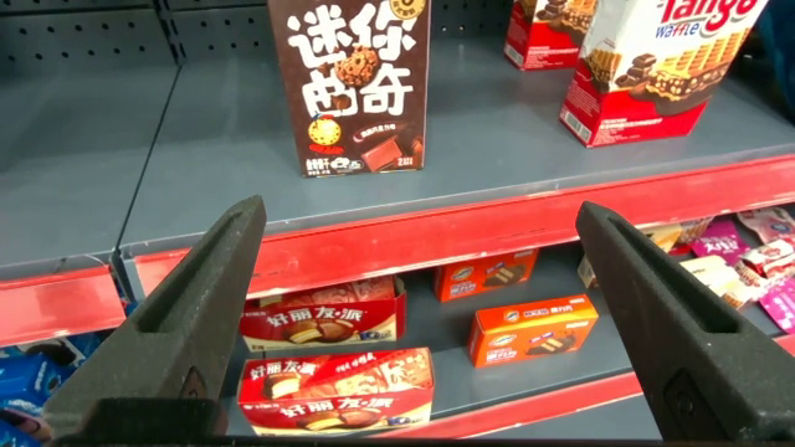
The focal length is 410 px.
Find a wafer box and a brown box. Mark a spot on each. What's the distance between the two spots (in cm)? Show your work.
Wafer box: at (661, 45), depth: about 27.2 cm
Brown box: at (352, 42), depth: about 23.5 cm
Difference across the image: about 20.6 cm
Depth difference = 27.2 - 23.5 = 3.7 cm
Straight-line distance = sqrt(difference across the image^2 + depth difference^2) = sqrt(20.6^2 + 3.7^2) = 20.9 cm
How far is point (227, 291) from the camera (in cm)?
9.3
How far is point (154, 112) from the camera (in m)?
0.372
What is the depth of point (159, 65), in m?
0.442
